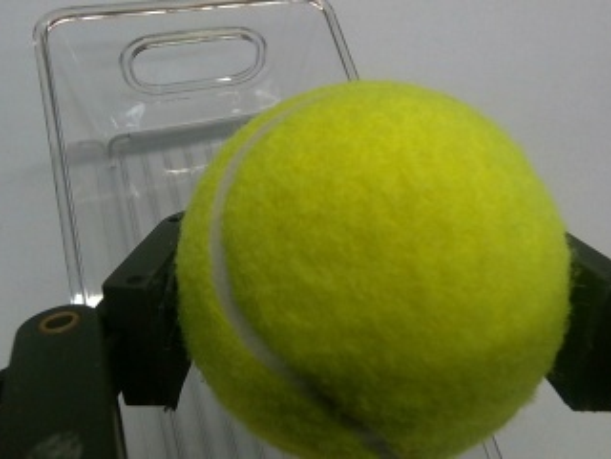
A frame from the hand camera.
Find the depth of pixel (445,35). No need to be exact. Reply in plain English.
Looks like 263 millimeters.
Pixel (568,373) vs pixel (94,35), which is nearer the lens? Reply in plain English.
Pixel (568,373) is nearer.
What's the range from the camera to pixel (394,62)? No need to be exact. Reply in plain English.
Somewhere near 250 millimeters.
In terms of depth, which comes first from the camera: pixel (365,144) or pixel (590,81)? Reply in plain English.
It looks like pixel (365,144) is nearer.
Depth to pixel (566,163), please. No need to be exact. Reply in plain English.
Roughly 247 millimeters from the viewpoint.
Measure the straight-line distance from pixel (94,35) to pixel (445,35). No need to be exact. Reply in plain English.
approx 210 millimeters
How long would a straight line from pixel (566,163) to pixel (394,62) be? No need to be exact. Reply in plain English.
Close to 120 millimeters.
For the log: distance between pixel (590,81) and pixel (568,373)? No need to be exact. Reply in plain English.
Roughly 270 millimeters.
